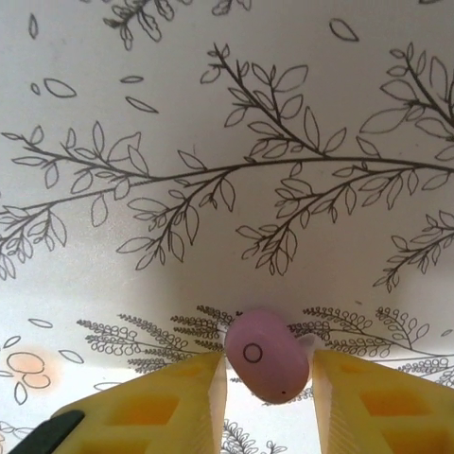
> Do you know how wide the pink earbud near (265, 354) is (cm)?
1.6 centimeters
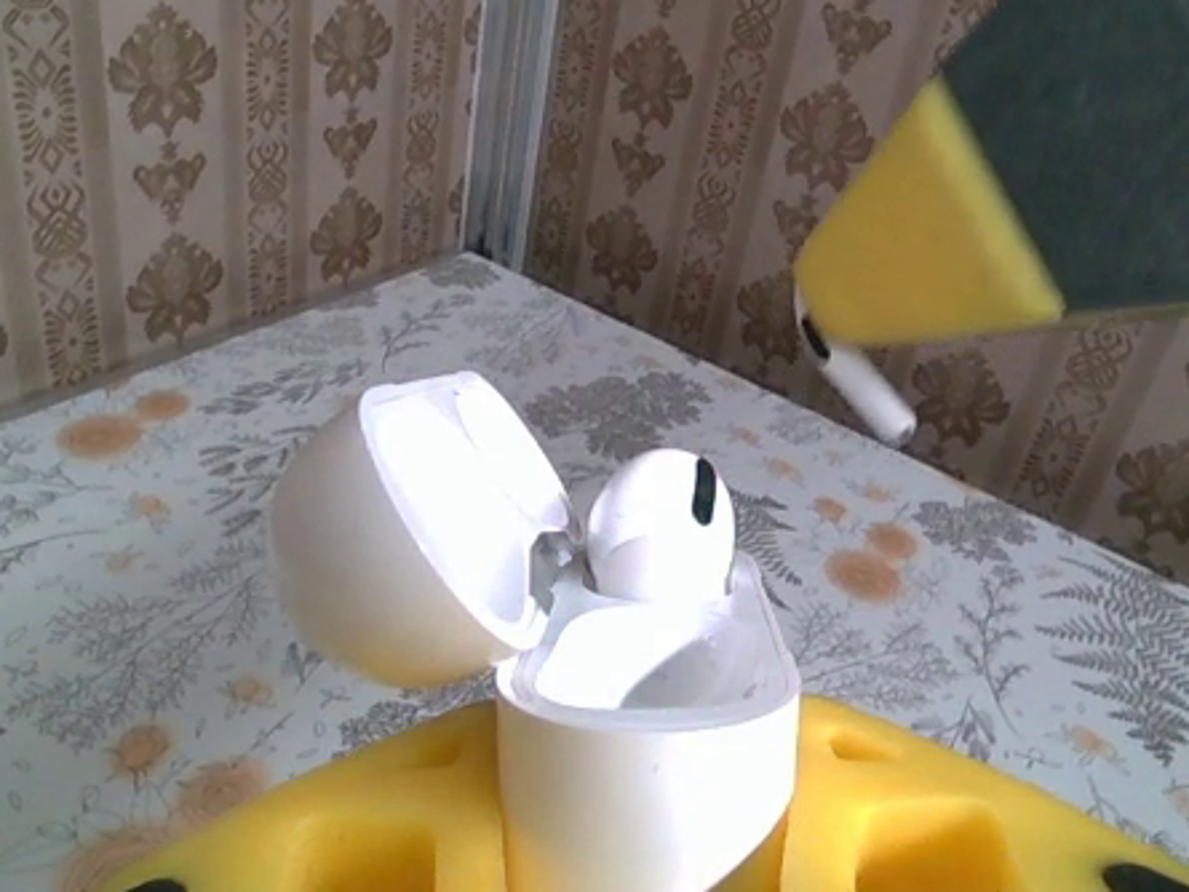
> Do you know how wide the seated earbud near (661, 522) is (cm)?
1.4 centimeters
